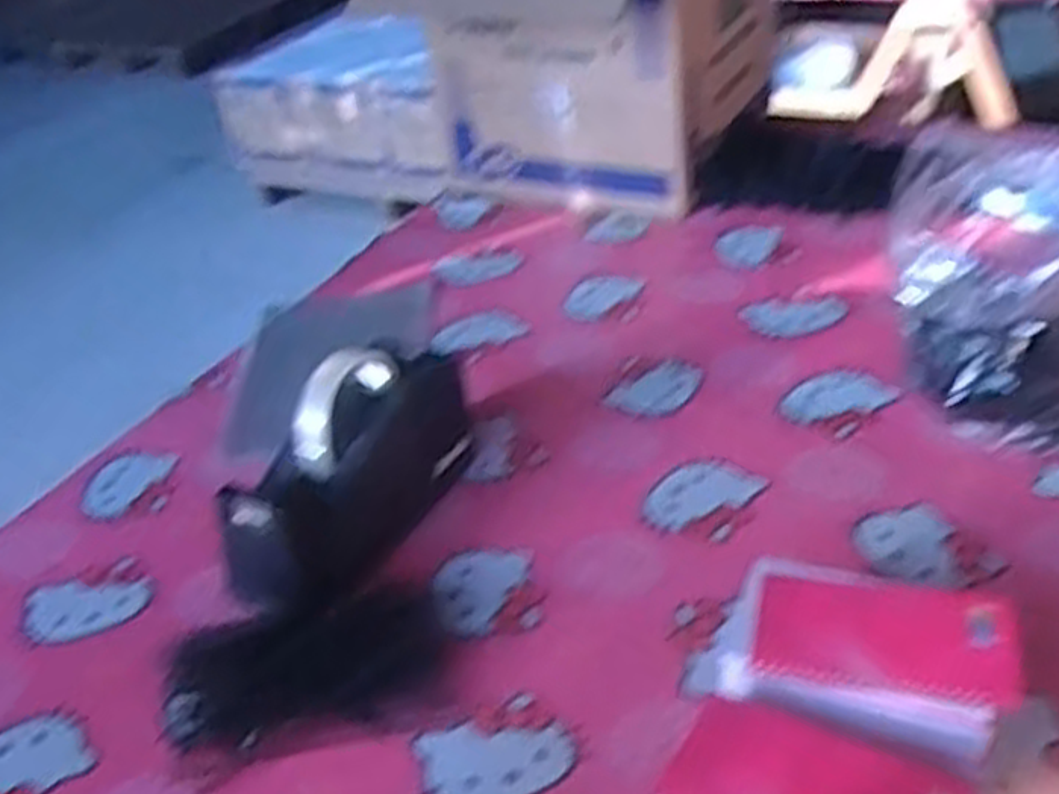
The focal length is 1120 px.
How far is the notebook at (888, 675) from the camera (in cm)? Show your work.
Edges: (733, 609), (1025, 695)
Actual span ≈ 15.5 cm
Span in pixels = √((1025 − 733)² + (695 − 609)²) = 304 px
Depth = focal length × actual span / span in pixels = 1120 × 15.5 / 304 = 57.1 cm
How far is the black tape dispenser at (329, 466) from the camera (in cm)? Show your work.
Edges: (451, 354), (251, 607)
Actual span ≈ 21.2 cm
Span in pixels = √((451 − 251)² + (607 − 354)²) = 323 px
Depth = focal length × actual span / span in pixels = 1120 × 21.2 / 323 = 73.5 cm
